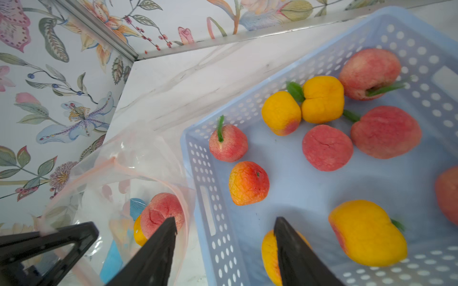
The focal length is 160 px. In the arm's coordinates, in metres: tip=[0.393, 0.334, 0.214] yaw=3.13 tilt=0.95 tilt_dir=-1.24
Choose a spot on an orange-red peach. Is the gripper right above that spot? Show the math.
Orange-red peach: pixel (248, 183)
Going straight down, the gripper lands at: (274, 218)
Gap right in the picture ≈ -0.025 m
Gap up in the picture ≈ 0.044 m
Picture right, in the arm's axes = (cos(yaw), sin(yaw)) = (cos(3.13), sin(3.13)) = (-1.000, 0.012)
Picture up, in the arm's axes = (-sin(yaw), cos(yaw)) = (-0.012, -1.000)
Move = gap right × picture right + gap up × picture up = -0.025 × (-1.000, 0.012) + 0.044 × (-0.012, -1.000) = (0.024, -0.044) m
Goal = tip + move = (0.393, 0.334) + (0.024, -0.044) = (0.417, 0.290) m
Distance to move = √(0.024² + (-0.044)²) = 0.050 m
Lined up (within 0.02 m)? 0.050 ≥ 0.02, so no
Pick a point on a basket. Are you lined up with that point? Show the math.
Basket: pixel (193, 172)
Going straight down, the gripper lands at: (274, 218)
Gap right in the picture ≈ -0.106 m
Gap up in the picture ≈ 0.061 m
Picture right, in the arm's axes = (cos(yaw), sin(yaw)) = (cos(3.13), sin(3.13)) = (-1.000, 0.012)
Picture up, in the arm's axes = (-sin(yaw), cos(yaw)) = (-0.012, -1.000)
Move = gap right × picture right + gap up × picture up = -0.106 × (-1.000, 0.012) + 0.061 × (-0.012, -1.000) = (0.105, -0.062) m
Goal = tip + move = (0.393, 0.334) + (0.105, -0.062) = (0.498, 0.272) m
Distance to move = √(0.105² + (-0.062)²) = 0.122 m
Lined up (within 0.02 m)? 0.122 ≥ 0.02, so no
